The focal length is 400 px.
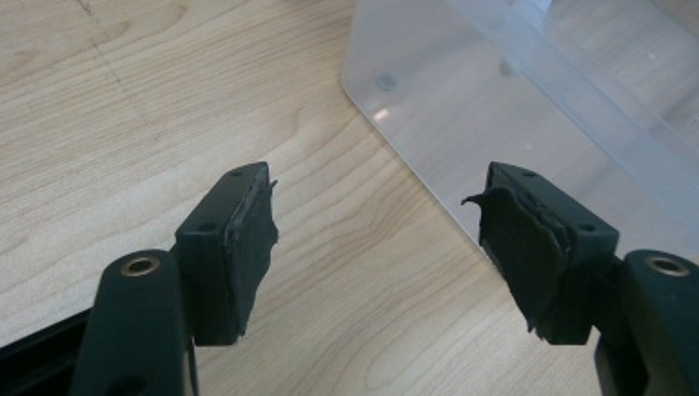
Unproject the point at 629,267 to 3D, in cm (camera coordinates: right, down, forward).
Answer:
(4.9, 1.2, 6.8)

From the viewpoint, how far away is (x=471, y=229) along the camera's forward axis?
0.645 ft

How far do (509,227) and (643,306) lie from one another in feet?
0.12

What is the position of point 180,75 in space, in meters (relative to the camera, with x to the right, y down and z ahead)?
(-0.090, -0.065, 0.210)

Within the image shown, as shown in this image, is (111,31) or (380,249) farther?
(111,31)

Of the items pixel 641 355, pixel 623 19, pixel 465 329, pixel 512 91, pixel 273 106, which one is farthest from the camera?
pixel 623 19

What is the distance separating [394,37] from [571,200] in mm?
116

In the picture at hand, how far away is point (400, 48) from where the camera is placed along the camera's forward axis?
0.567ft

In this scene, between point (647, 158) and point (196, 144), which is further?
point (196, 144)

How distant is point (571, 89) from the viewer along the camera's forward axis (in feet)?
0.38

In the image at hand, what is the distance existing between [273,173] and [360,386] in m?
0.10

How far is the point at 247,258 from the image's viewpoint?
0.08m

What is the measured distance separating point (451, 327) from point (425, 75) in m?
0.11

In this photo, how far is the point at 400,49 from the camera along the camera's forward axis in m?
0.17

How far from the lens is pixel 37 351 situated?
6.2 cm

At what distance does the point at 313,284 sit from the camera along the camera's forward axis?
174 millimetres

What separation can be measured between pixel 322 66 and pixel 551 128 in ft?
0.46

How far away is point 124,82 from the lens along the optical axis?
0.20 metres

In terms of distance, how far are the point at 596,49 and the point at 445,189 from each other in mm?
198

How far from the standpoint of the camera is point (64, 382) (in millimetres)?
62

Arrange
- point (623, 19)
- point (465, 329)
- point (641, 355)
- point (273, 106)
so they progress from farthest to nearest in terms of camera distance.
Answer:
point (623, 19), point (273, 106), point (465, 329), point (641, 355)

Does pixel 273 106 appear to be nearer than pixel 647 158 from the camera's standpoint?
No

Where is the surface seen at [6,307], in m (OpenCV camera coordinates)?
(-0.129, 0.041, 0.148)
